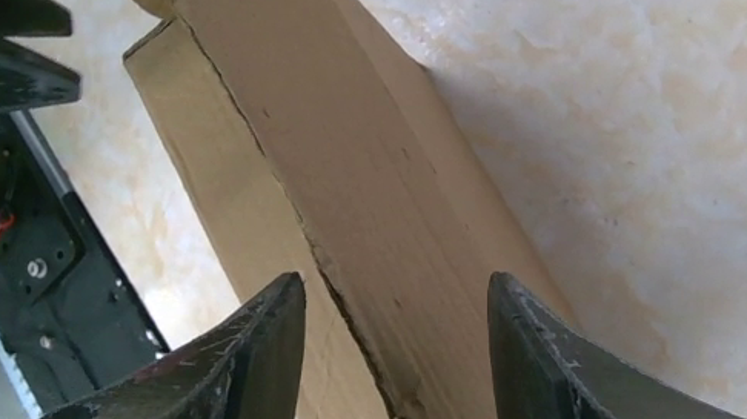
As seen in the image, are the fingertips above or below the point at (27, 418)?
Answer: Above.
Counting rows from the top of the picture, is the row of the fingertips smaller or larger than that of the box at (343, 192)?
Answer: Larger.
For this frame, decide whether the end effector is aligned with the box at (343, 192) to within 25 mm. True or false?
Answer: True.
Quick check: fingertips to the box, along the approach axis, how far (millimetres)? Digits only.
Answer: 29
